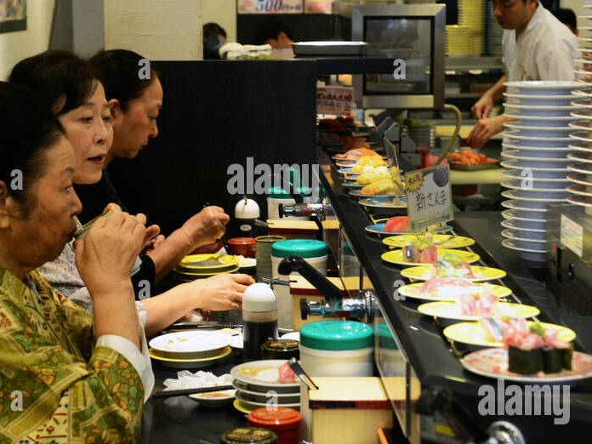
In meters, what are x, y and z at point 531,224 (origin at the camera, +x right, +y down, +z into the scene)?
(0.53, 0.01, 2.51)

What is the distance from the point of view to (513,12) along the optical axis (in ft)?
19.2

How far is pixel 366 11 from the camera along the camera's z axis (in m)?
6.88

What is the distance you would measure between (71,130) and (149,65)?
2.98 ft

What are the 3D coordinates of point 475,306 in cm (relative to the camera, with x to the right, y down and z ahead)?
(32, 15, 199)

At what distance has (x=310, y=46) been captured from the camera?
5.27 m

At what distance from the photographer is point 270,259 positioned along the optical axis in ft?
10.9

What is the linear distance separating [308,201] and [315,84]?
52 centimetres

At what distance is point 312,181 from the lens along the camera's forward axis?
15.3ft

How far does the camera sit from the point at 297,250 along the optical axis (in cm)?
321

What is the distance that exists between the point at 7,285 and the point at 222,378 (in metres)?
0.69

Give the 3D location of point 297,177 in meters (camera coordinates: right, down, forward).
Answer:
(0.01, -0.19, 4.73)

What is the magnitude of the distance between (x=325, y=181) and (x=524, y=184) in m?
1.68

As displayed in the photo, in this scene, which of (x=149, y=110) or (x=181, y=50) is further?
(x=181, y=50)

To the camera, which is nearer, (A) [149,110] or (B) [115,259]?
(B) [115,259]

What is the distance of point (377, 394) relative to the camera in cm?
208

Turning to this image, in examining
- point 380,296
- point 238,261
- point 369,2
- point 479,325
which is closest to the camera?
point 479,325

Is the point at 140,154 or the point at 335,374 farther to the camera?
the point at 140,154

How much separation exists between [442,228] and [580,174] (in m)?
0.40

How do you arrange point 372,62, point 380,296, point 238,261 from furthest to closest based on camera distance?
point 372,62
point 238,261
point 380,296

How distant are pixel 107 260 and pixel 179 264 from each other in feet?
5.50

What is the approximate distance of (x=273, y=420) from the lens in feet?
6.92

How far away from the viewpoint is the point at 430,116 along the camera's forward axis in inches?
331
